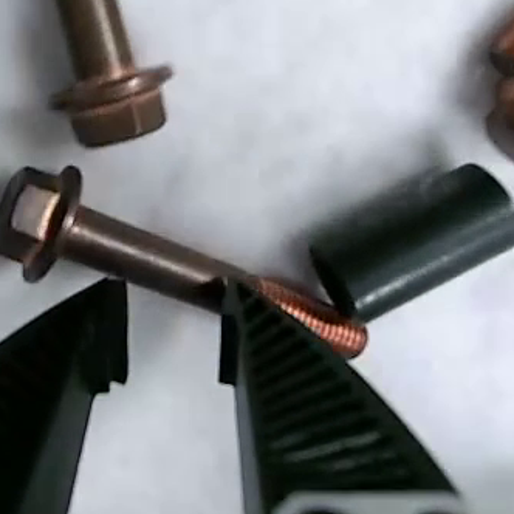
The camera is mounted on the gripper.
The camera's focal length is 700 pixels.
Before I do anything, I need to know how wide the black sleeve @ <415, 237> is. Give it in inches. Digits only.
0.7
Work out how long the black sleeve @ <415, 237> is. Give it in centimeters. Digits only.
3.6
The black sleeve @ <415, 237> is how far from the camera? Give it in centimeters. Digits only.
12.3
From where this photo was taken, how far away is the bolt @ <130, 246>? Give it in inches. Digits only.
4.8
